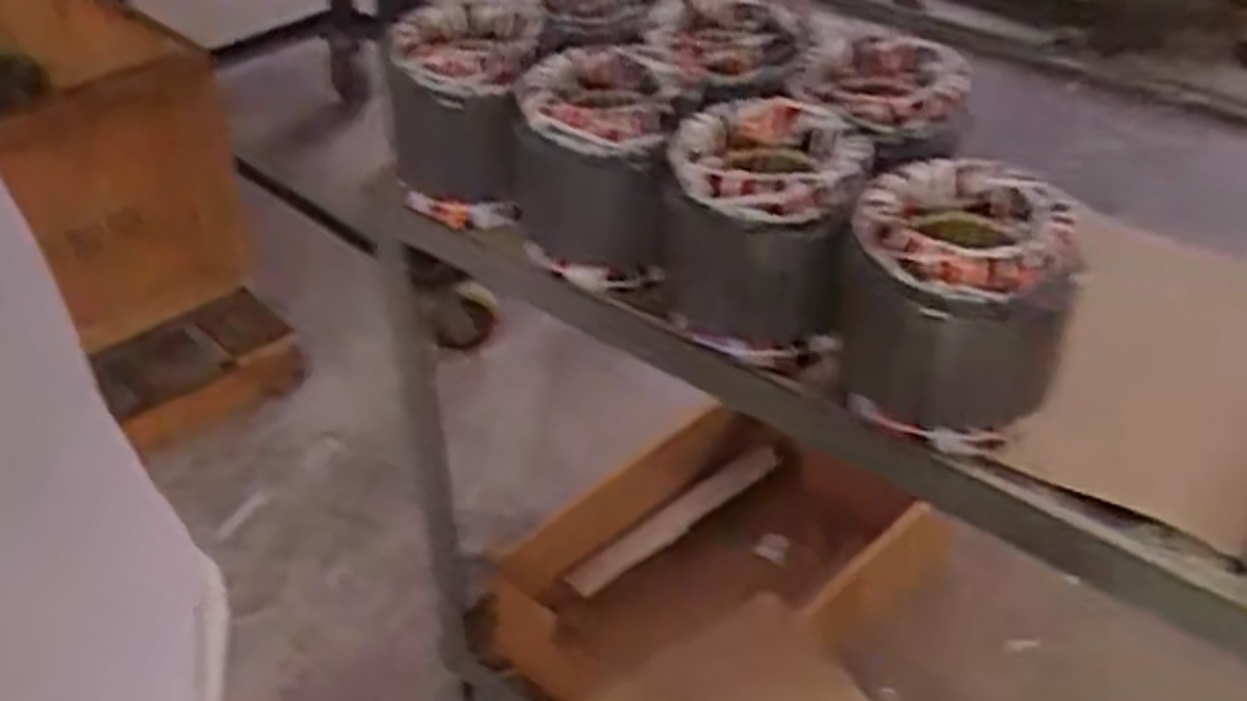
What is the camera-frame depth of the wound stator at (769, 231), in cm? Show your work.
Opposite edges: (772, 96), (772, 367)
Physical size across the line of sight ≈ 20.3 cm
Apparent size = 367 − 96 = 271 px
Focal length ≈ 1260 px
Depth = focal length × physical size ÷ apparent size = 1260 × 20.3 ÷ 271 = 94.4 cm
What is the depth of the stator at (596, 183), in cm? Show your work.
Opposite edges: (618, 44), (585, 289)
Physical size across the line of sight ≈ 19.9 cm
Apparent size = √((618 − 585)² + (289 − 44)²) = 247 px
Depth = focal length × physical size ÷ apparent size = 1260 × 19.9 ÷ 247 = 101.5 cm
